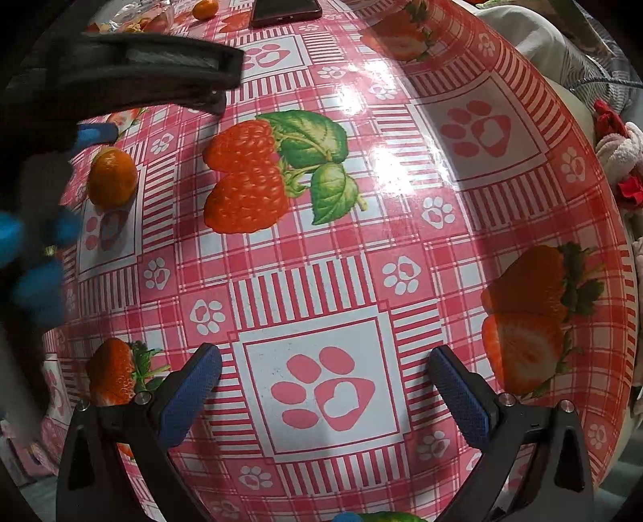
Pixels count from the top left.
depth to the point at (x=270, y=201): 12.0 centimetres
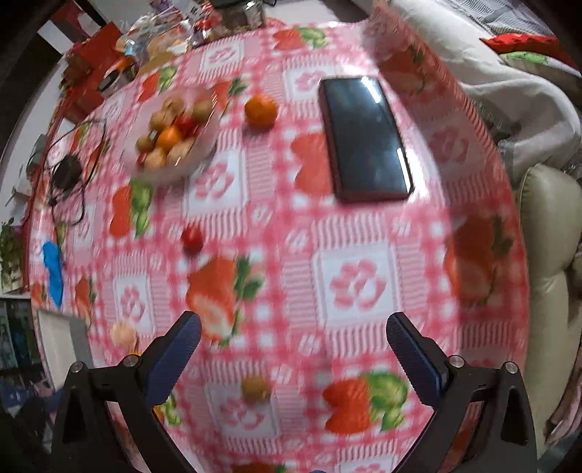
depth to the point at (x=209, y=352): 20.1 centimetres
